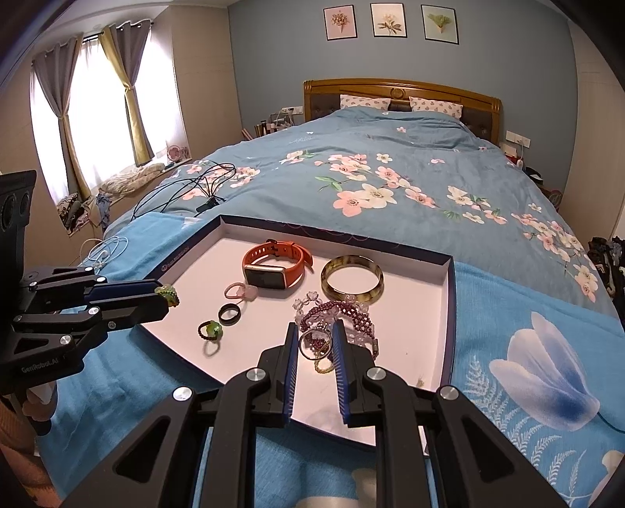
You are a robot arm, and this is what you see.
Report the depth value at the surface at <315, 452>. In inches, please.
Roughly 4.9in.
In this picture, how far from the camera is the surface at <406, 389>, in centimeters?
It's about 7.0cm away.
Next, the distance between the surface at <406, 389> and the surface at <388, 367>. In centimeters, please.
approx 10.6cm
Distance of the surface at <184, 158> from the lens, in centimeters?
That's 206.4cm.
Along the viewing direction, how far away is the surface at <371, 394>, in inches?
The camera is 2.9in from the surface at <371, 394>.
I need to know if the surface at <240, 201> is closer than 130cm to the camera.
yes
